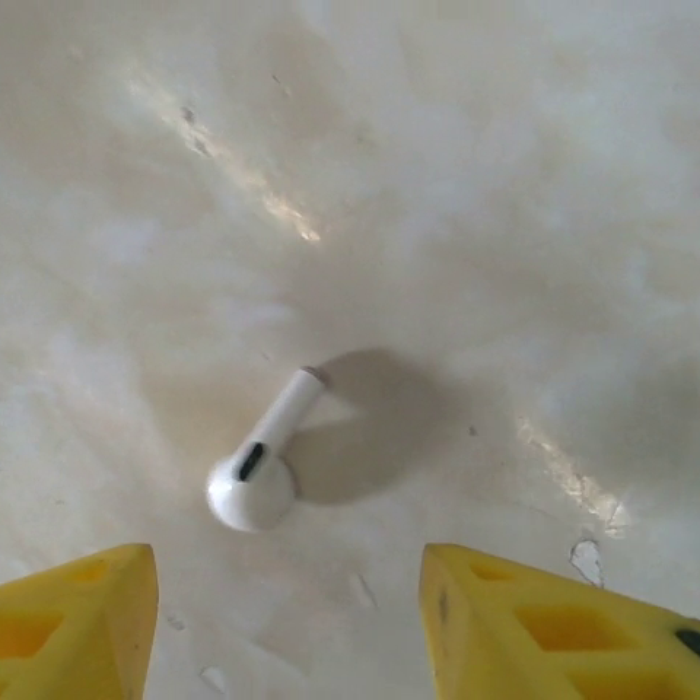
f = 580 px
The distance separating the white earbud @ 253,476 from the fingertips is 2.6 centimeters.
